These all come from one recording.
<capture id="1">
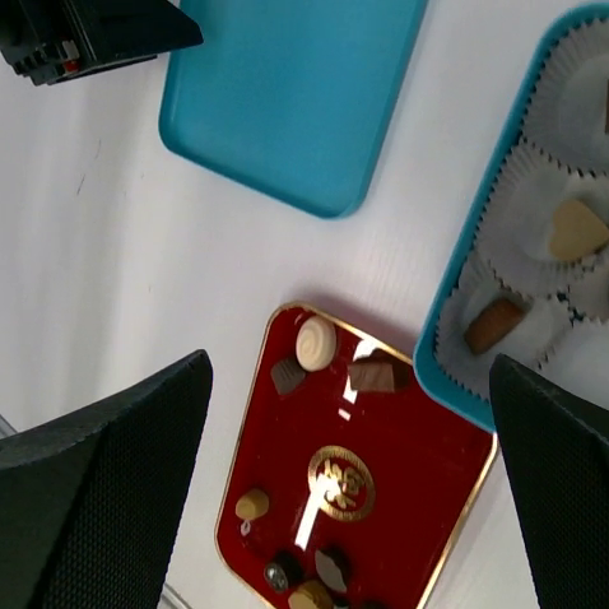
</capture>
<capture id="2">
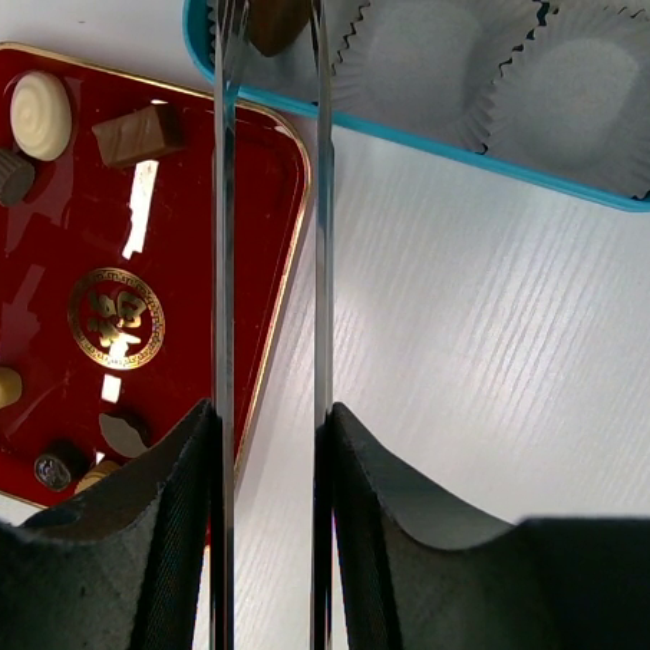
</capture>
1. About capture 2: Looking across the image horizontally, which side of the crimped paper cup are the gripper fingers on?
left
